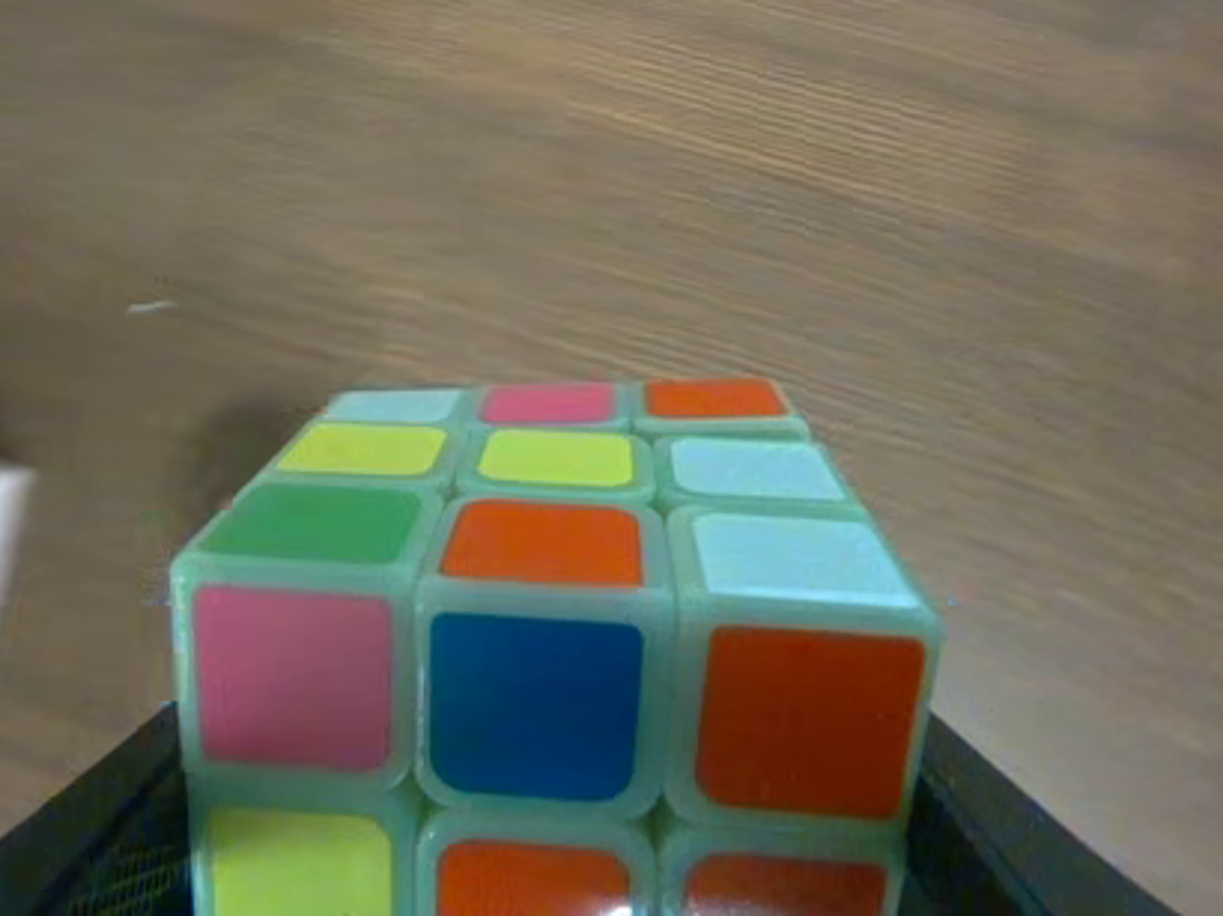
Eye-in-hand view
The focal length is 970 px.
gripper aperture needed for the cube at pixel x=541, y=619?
0.018m
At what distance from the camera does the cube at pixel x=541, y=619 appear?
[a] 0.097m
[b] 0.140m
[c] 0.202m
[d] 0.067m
d
